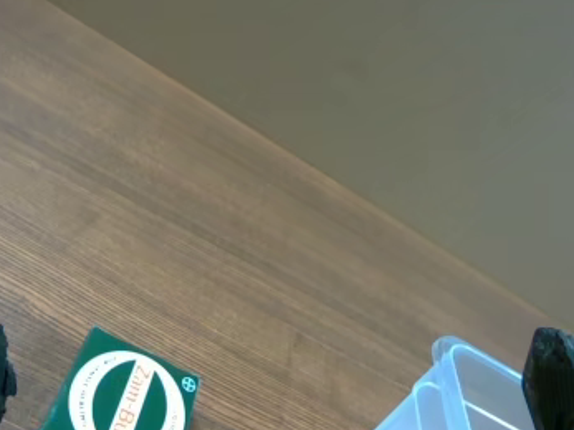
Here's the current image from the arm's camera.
Q1. To centre the container at (459, 420), which direction would be counterproductive to pan, left or right?
A1. Left

Q2. Suppose someone pokes the container at (459, 420) so it slides left in the picture; does it go toward the centre or away from the centre of the frame?
A2. Toward the centre

